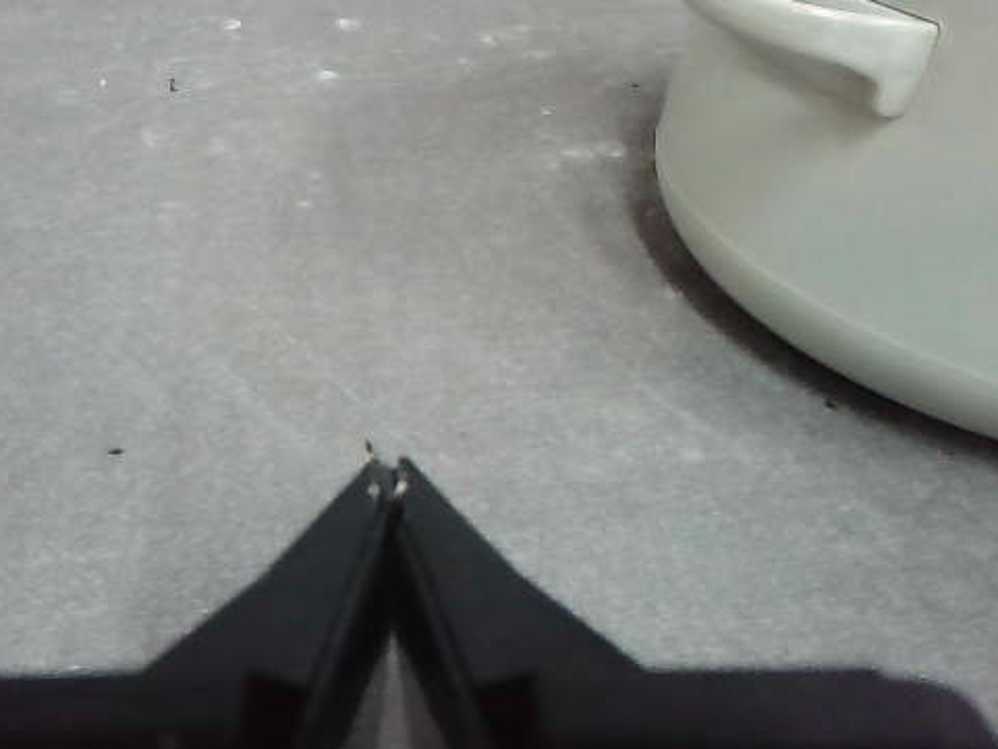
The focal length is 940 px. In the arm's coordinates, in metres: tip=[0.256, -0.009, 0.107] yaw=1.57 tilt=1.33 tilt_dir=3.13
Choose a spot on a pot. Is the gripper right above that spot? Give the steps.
Pot: at (845, 142)
Where the gripper would land: below the image
Gap right in the image ≈ 0.123 m
Gap up in the image ≈ 0.139 m
Image right, in the arm's axes = (cos(yaw), sin(yaw)) = (cos(1.57), sin(1.57)) = (0.001, 1.000)
Image up, in the arm's axes = (-sin(yaw), cos(yaw)) = (-1.000, 0.001)
Move = gap right × image right + gap up × image up = 0.123 × (0.001, 1.000) + 0.139 × (-1.000, 0.001) = (-0.139, 0.123) m
New position = tip + move = (0.256, -0.009) + (-0.139, 0.123) = (0.117, 0.114) m
Distance to move = √((-0.139)² + 0.123²) = 0.186 m
Lined up (within 0.02 m)? 0.186 ≥ 0.02, so no
